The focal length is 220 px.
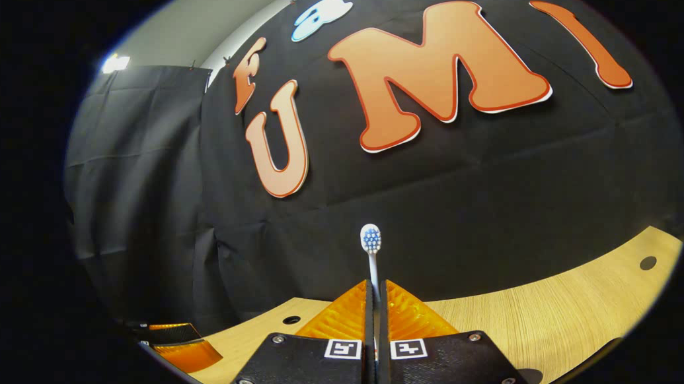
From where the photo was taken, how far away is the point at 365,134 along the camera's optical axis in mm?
346

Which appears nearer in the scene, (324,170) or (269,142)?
(324,170)

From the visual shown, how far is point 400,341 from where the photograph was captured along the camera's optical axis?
0.064 meters

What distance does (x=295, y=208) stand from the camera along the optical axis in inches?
19.52

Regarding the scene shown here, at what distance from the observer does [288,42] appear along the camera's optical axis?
17.17 inches

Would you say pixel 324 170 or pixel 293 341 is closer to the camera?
pixel 293 341

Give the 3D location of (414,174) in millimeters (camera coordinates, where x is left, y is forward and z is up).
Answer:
(-112, 316, 31)

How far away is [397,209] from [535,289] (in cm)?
32.6

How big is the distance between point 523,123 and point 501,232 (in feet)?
0.637

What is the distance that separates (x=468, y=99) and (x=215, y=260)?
0.893 metres

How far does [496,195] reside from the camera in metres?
0.248

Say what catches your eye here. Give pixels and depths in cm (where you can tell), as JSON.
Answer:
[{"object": "toothbrush", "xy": [371, 242], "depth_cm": 14.1}, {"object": "desktop", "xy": [543, 318]}]

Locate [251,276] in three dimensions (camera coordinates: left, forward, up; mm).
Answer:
(322, 627, -323)

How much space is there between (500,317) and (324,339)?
332 mm

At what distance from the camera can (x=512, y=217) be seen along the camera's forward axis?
0.238 metres

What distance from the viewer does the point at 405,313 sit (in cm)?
9.4

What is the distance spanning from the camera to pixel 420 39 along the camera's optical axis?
0.245 metres

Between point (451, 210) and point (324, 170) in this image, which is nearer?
point (451, 210)
